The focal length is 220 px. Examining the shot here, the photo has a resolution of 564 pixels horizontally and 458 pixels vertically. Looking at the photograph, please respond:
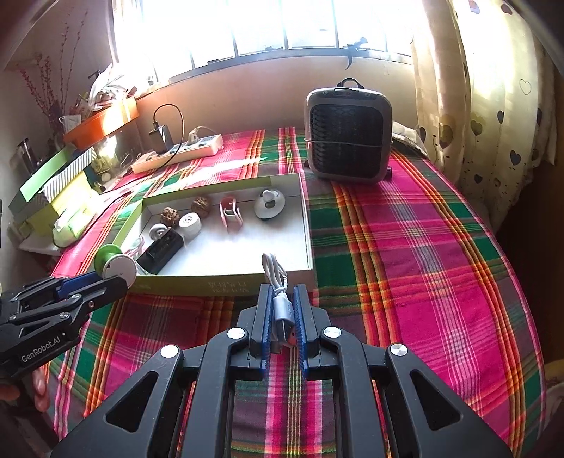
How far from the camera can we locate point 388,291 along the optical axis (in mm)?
173

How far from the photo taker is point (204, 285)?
0.17m

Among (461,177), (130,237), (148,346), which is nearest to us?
(148,346)

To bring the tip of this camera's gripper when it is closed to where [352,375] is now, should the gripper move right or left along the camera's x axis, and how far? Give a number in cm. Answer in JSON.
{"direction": "right", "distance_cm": 2.2}

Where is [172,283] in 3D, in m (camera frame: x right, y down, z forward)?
(-0.098, 0.043, 0.176)

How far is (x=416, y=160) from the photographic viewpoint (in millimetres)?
341

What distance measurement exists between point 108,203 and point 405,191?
1.901 feet

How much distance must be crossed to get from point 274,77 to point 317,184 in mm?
396

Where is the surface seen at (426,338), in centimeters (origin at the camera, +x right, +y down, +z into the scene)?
(12.0, 8.4, 13.4)

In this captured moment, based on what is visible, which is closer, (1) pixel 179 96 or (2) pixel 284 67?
(2) pixel 284 67

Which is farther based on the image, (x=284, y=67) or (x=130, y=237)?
(x=284, y=67)

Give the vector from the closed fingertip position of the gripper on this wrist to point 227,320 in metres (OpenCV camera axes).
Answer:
(-0.047, 0.037, 0.046)

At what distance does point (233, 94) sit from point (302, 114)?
0.21 meters

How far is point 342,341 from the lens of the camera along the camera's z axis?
0.237ft

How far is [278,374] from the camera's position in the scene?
0.452 feet

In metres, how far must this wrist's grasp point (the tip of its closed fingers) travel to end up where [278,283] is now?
0.008

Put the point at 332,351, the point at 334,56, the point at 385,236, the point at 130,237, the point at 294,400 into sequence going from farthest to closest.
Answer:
the point at 334,56, the point at 130,237, the point at 385,236, the point at 294,400, the point at 332,351

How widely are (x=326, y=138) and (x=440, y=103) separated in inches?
11.10

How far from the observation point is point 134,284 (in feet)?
0.60

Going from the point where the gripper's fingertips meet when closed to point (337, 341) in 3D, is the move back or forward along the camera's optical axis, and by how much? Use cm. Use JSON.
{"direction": "back", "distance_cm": 5.7}

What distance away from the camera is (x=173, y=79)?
0.47 metres

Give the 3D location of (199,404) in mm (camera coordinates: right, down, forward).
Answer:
(-22, 47, 43)

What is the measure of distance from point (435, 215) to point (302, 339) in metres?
0.26

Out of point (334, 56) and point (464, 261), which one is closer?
point (464, 261)

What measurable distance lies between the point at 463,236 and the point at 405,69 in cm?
51.9

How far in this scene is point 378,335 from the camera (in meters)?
0.15

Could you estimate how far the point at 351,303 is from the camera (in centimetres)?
17.2
